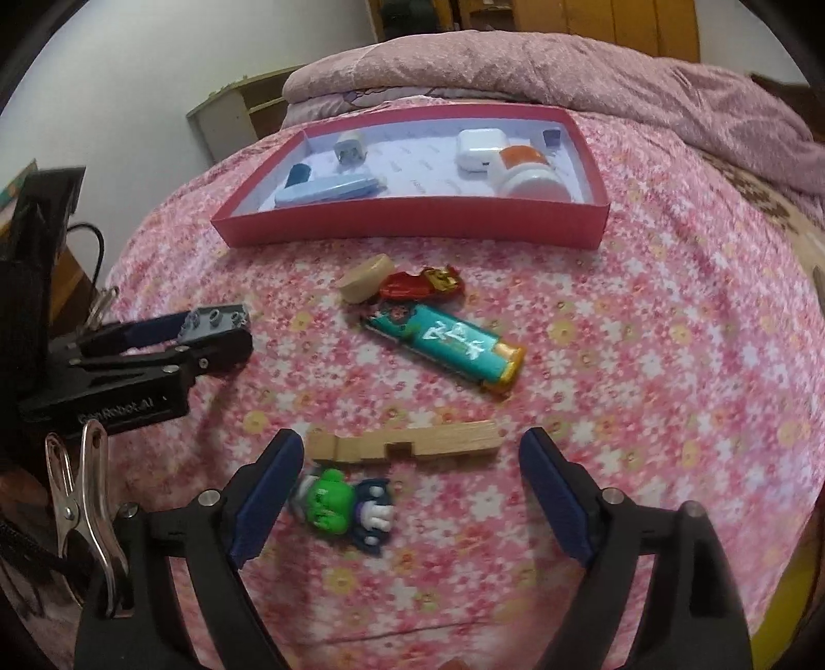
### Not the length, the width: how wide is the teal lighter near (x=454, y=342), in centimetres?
2.2 cm

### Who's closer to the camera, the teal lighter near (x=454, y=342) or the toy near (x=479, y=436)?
The toy

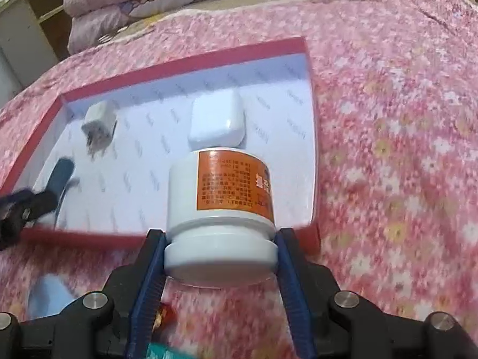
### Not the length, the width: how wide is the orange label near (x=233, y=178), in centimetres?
2.6 cm

